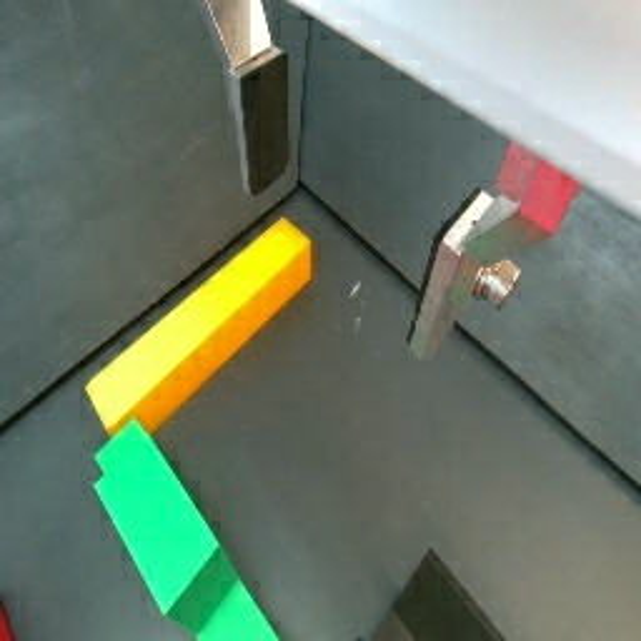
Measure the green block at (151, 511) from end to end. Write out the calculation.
Physical span ≈ 10.9 cm
Edge pixels: (110, 443), (212, 612)
Apparent span = √((212 - 110)² + (612 - 443)²) = 197 px
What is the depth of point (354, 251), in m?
0.401
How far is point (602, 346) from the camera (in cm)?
28.4
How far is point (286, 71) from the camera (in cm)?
15.6
